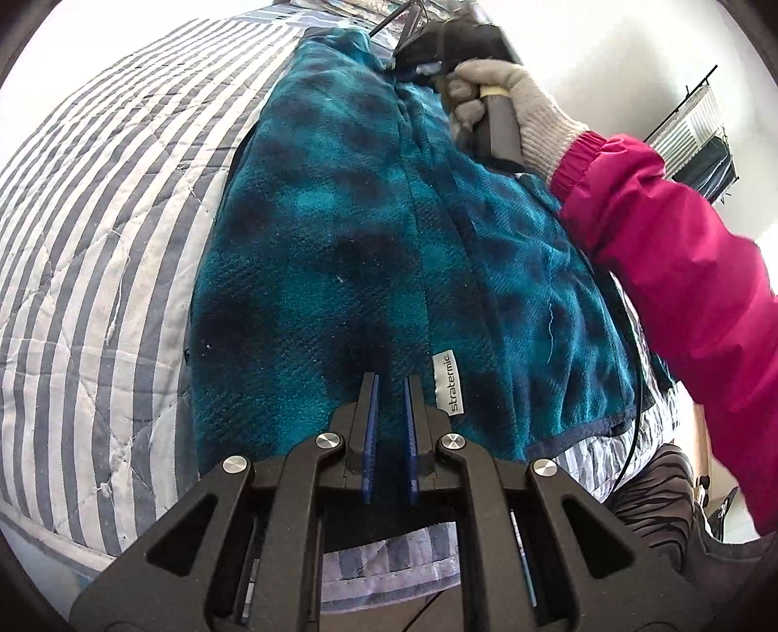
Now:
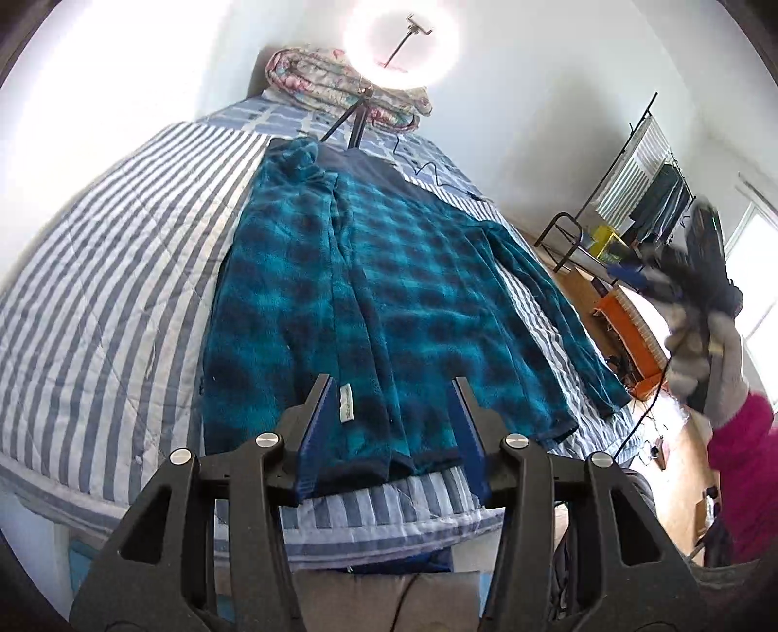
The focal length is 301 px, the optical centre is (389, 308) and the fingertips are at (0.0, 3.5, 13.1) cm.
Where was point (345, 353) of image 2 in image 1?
[440, 289]
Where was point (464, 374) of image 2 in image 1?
[566, 328]
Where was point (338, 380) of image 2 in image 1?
[427, 339]
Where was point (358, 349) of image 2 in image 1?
[460, 284]
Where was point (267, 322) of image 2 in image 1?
[313, 234]
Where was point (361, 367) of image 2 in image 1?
[466, 319]
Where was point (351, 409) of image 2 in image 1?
[459, 396]
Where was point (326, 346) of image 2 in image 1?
[409, 278]
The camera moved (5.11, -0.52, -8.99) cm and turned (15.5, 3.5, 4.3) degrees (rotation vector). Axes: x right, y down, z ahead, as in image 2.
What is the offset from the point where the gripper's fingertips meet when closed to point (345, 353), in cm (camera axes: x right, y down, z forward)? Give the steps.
In image 1: (440, 289)
Lens distortion: small
Corrected for the turn = (440, 289) rotated by (-15.5, -3.5, -4.3) degrees = (423, 368)
Disparity in x = 423 − 345 = 78 px
Pixels from centre = 423 − 389 = 34 px
Depth = (focal length × move right − pixels from centre × move ahead) / disparity = (301 × 5.11 − 34 × (-8.99)) / 78 = (1538.11 − (-305.66)) / 78 = 1843.77 / 78 = 23.6 cm
Right of the camera = (x − centre x) × depth / focal length = (345 − 389) × 23.6 / 301 = -3.4 cm
Down from the camera = (y − centre y) × depth / focal length = (353 − 308) × 23.6 / 301 = 3.5 cm
Offset = (right, down, depth) − fingertips = (-3.4, 3.5, 23.6) − (0.0, 3.5, 13.1) = (-3.4, 0.0, 10.5) cm
If I closed now, would that point be between the fingertips? no
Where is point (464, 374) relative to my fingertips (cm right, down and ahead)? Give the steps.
In image 1: (566, 328)
Lens distortion: too large to triangulate
Depth by eye ≈ 29.1 cm
Right of the camera ≈ 7.5 cm
Down from the camera ≈ 6.6 cm
Offset = (right, down, depth) − fingertips = (7.5, 6.6, 29.1) − (0.0, 3.5, 13.1) = (7.5, 3.1, 16.0) cm
If I closed now, would that point be between the fingertips? no
